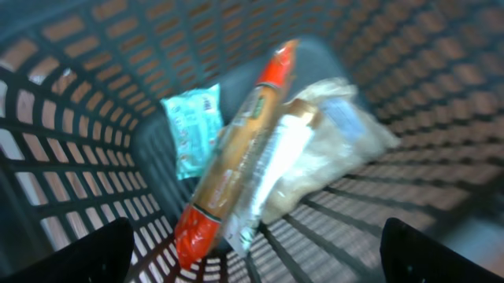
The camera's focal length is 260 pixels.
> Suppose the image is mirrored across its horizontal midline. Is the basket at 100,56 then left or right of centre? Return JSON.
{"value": "left"}
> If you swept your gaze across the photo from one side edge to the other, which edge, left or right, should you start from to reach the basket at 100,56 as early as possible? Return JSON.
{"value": "left"}
